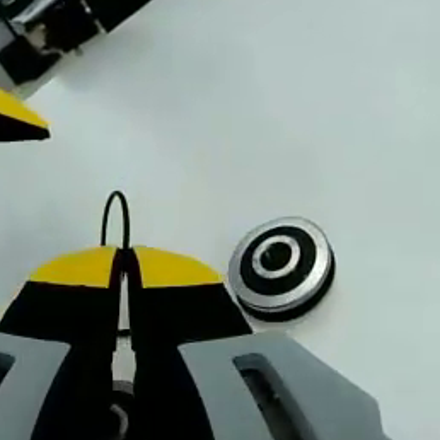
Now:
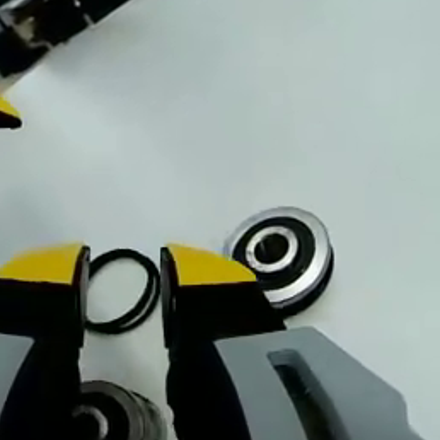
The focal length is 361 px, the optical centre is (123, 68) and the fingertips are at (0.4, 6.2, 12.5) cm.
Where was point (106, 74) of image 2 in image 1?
[118, 84]
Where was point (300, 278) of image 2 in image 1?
[301, 284]
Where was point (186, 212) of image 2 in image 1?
[199, 221]
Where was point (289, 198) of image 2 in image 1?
[292, 208]
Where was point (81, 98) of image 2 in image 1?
[95, 108]
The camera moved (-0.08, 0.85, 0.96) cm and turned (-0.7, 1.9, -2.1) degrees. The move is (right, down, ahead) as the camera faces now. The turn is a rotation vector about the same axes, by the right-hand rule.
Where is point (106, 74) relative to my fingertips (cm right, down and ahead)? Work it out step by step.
Same point in image 1: (118, 84)
Lens distortion: small
Corrected for the turn = (118, 84) rotated by (0.7, -1.9, 2.1) degrees = (106, 79)
Disparity in y = 79 - 74 = 5 px, too small to triangulate
Depth by eye ≈ 38.1 cm
Right of the camera = (x - centre x) * depth / focal length = (106 - 123) * 38.1 / 361 = -1.8 cm
Down from the camera = (y - centre y) * depth / focal length = (74 - 68) * 38.1 / 361 = 0.6 cm
Offset = (right, down, depth) - fingertips = (-1.8, 0.6, 38.1) - (0.4, 6.2, 12.5) = (-2.2, -5.6, 25.6) cm
Would the fingertips close on that exact spot? no
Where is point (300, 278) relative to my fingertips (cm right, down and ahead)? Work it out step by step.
Same point in image 1: (301, 284)
Lens distortion: too large to triangulate
Depth by eye ≈ 9.4 cm
Right of the camera ≈ 5.8 cm
Down from the camera ≈ 6.9 cm
Offset = (right, down, depth) - fingertips = (5.8, 6.9, 9.4) - (0.4, 6.2, 12.5) = (5.4, 0.7, -3.1) cm
Would the fingertips close on that exact spot? no
